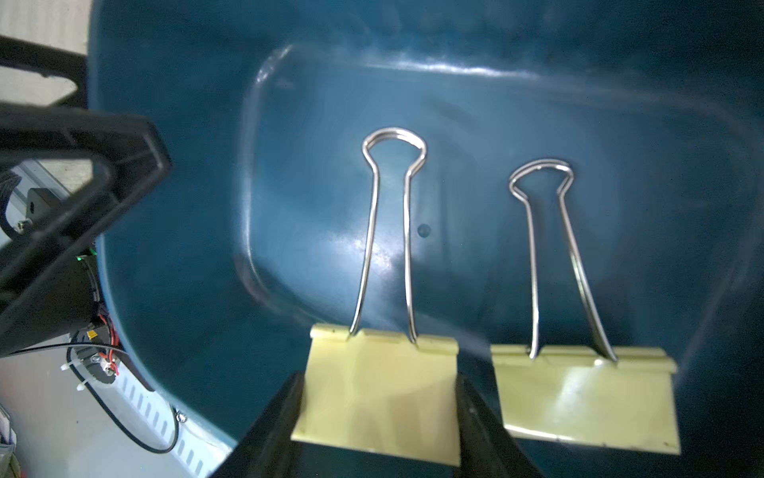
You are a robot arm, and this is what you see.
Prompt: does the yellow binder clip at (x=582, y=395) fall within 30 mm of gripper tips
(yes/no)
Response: no

